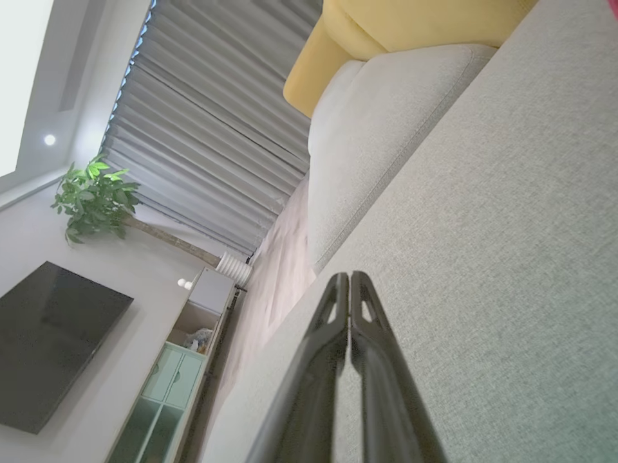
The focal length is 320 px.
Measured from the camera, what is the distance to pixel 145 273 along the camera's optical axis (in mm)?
3232

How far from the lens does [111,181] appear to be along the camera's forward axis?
3320 millimetres

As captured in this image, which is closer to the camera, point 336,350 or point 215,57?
point 336,350

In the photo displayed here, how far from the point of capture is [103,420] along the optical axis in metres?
2.094

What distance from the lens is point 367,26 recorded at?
1.299 m

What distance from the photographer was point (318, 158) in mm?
1159

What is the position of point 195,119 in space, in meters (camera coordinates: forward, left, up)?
(3.678, 1.207, 1.194)

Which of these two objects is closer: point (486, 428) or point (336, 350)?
point (336, 350)

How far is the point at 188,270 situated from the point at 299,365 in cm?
372.9

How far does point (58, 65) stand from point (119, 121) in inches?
29.67

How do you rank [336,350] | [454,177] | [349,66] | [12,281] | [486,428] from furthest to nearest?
[12,281] > [349,66] > [454,177] > [486,428] > [336,350]

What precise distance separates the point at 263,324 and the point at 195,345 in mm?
895

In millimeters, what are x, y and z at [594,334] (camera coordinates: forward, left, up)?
(125, -129, -46)

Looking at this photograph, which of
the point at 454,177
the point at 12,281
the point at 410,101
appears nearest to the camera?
the point at 454,177

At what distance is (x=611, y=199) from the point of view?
0.478 ft

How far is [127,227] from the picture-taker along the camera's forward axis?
11.680 ft

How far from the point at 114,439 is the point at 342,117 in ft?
7.085

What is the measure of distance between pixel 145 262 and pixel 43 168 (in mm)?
1454

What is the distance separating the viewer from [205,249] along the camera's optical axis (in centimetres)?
372.9

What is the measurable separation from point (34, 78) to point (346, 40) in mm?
2616

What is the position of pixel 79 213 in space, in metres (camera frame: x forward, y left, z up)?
(3.149, 2.092, 0.154)

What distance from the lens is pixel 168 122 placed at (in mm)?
3699

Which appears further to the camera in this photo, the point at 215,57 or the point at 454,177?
the point at 215,57
